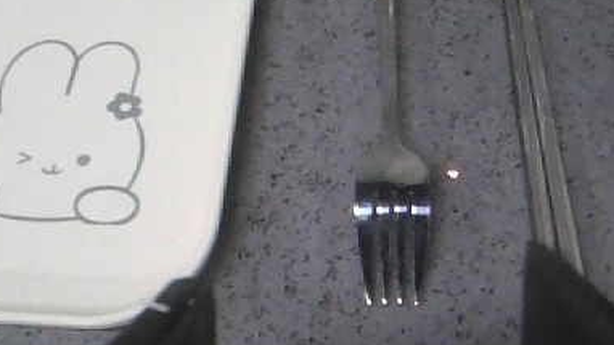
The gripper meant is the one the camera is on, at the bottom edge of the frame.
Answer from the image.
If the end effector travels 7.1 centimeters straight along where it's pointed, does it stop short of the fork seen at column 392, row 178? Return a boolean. True
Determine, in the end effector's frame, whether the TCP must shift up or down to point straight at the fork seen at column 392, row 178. Down
